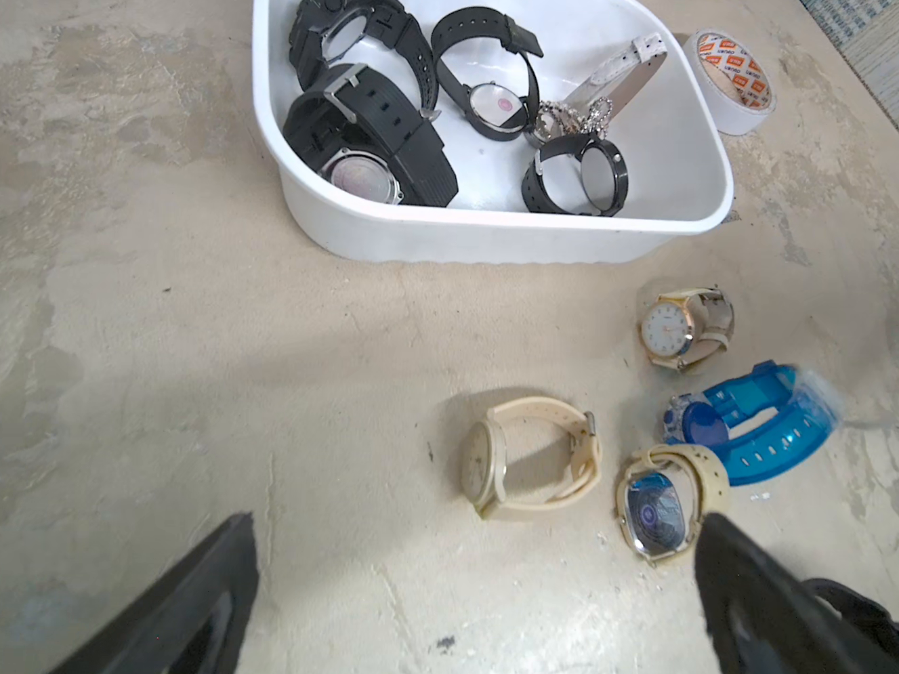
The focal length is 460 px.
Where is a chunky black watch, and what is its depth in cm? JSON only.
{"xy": [326, 130], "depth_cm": 19.4}
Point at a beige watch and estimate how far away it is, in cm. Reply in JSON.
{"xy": [687, 325], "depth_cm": 24.3}
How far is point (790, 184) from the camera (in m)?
0.389
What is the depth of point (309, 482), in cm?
18.0
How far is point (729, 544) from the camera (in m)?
0.084
